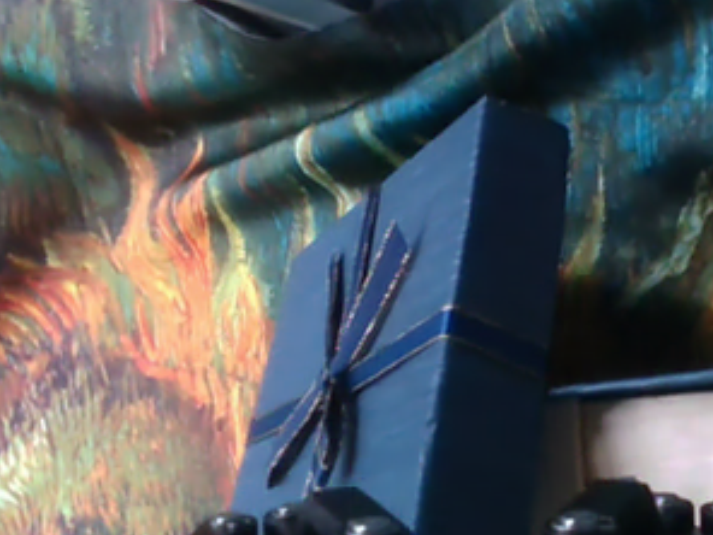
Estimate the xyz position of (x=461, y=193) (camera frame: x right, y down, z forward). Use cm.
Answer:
(3.0, -2.1, 31.3)

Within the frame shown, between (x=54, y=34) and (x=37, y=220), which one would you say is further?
(x=37, y=220)

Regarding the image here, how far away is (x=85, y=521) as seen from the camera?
0.574m

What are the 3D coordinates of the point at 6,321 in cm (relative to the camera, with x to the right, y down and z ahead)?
(-18.6, 2.8, 61.9)

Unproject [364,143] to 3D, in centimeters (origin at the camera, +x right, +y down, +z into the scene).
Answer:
(0.3, -4.9, 42.7)

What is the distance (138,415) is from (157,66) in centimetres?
17.5

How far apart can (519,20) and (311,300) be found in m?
0.126

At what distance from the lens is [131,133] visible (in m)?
0.555

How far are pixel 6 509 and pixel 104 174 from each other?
0.619 ft

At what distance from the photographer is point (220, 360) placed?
20.31 inches

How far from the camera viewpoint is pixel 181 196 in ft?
1.733

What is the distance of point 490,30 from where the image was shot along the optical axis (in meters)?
0.368

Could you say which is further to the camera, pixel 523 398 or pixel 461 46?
pixel 461 46

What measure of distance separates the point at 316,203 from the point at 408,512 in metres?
0.221

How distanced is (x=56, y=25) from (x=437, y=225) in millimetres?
266

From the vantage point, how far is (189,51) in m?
0.460

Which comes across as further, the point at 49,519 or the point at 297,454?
the point at 49,519

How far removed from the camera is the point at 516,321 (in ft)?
0.978

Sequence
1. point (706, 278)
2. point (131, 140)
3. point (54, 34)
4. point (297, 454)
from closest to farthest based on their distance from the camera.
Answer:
point (706, 278) → point (297, 454) → point (54, 34) → point (131, 140)

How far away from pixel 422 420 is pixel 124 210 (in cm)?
33.1

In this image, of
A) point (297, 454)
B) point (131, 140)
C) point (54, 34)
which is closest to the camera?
point (297, 454)

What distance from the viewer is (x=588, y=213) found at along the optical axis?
376mm

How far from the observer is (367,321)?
1.132ft
